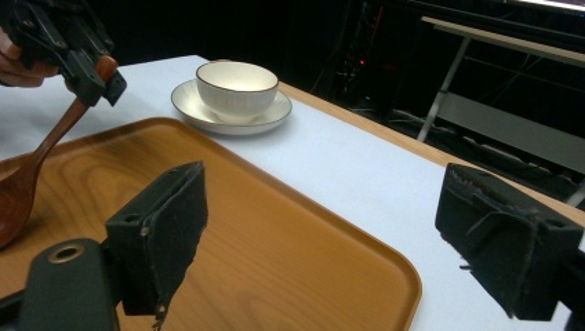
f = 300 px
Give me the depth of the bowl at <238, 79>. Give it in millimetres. 467 millimetres
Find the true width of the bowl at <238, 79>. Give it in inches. 4.1 inches
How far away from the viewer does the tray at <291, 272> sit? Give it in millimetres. 255 millimetres
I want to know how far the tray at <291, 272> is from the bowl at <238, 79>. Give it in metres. 0.321 metres
